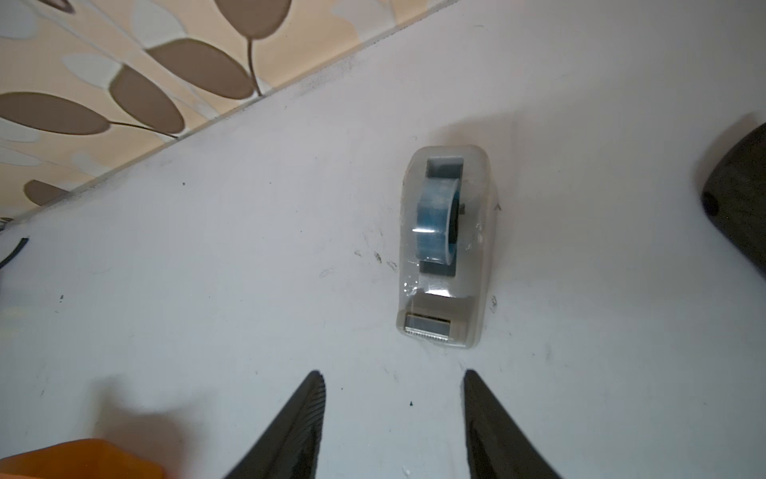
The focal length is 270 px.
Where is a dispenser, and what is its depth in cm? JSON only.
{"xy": [443, 248], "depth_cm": 15.0}
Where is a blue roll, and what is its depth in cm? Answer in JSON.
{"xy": [437, 223], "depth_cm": 14.7}
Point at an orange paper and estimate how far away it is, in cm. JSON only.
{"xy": [83, 460], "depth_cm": 25.0}
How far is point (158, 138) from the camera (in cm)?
39.4
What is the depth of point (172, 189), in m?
0.349
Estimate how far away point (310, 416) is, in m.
0.081
